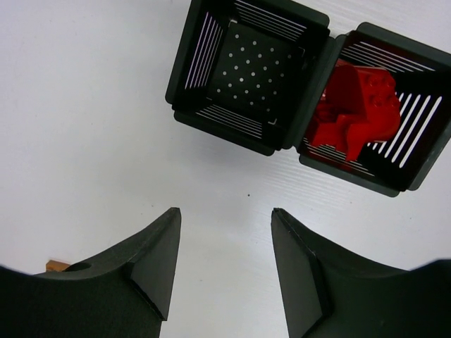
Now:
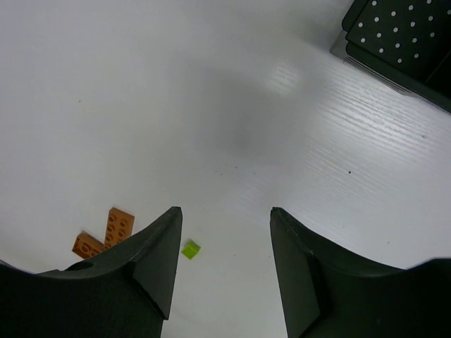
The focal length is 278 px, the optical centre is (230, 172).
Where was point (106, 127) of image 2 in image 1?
[27, 187]
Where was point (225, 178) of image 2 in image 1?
[145, 216]
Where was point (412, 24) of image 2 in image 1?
[264, 68]
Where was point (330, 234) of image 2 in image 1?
[247, 250]
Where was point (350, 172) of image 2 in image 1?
[249, 194]
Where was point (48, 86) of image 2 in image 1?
out of view
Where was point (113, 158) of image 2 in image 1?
[40, 214]
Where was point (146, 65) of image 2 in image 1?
[52, 128]
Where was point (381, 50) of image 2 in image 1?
[246, 91]
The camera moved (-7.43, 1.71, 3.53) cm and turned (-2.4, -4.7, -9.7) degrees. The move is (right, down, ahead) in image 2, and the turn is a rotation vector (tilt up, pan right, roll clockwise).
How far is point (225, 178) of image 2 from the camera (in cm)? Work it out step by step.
Match in image 1: (145, 216)
Lens distortion: small
With the camera's turn undone = (145, 216) rotated by (2.4, 4.7, 9.7) degrees = (165, 191)
Parallax in x = 165 − 225 = -60 px
Pixels from centre = 165 − 230 = -65 px
Depth = (focal length × move right − pixels from centre × move ahead) ÷ parallax = (278 × (-7.43) − (-65) × 3.53) ÷ (-60) = (-2065.54 − (-229.45)) ÷ (-60) = -1836.09 ÷ (-60) = 30.6 cm
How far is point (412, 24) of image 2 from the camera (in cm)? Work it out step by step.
Match in image 1: (264, 68)
Lens distortion: small
With the camera's turn undone = (264, 68) rotated by (2.4, 4.7, 9.7) degrees = (307, 62)
Parallax in x = 307 − 412 = -105 px
Pixels from centre = 307 − 230 = 77 px
Depth = (focal length × move right − pixels from centre × move ahead) ÷ parallax = (278 × (-7.43) − 77 × 3.53) ÷ (-105) = (-2065.54 − 271.81) ÷ (-105) = -2337.35 ÷ (-105) = 22.3 cm
